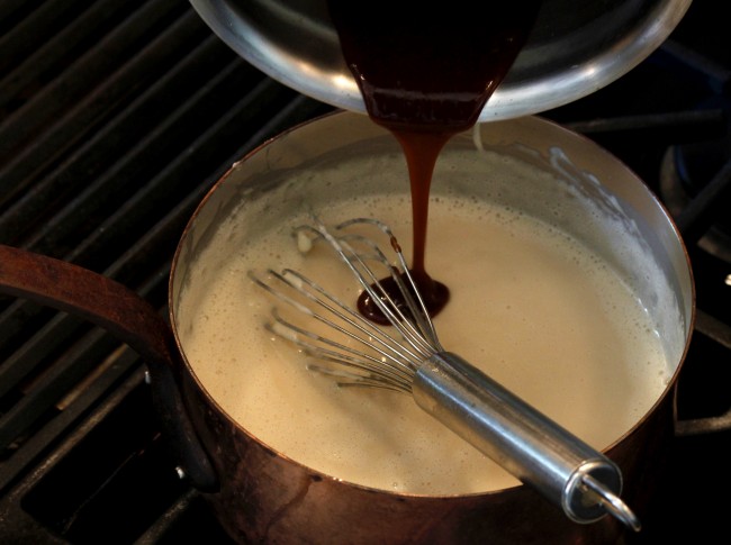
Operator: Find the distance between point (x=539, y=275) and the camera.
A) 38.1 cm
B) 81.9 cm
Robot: B)
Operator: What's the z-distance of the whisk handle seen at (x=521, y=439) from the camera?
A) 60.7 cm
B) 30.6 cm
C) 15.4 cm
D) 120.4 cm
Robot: A)
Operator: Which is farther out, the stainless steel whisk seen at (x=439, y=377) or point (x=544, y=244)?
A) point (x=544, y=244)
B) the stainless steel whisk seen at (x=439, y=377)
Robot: A)
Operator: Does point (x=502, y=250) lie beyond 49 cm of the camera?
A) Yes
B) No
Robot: A)
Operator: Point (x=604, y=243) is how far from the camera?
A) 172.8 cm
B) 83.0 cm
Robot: B)
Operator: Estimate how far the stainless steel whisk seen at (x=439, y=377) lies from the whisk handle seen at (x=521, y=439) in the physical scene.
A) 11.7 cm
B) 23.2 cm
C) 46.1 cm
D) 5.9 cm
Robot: D)
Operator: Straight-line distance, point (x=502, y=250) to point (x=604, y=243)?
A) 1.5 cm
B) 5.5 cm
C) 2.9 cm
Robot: B)
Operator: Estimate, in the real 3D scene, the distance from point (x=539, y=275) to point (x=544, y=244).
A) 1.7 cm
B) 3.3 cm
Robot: B)
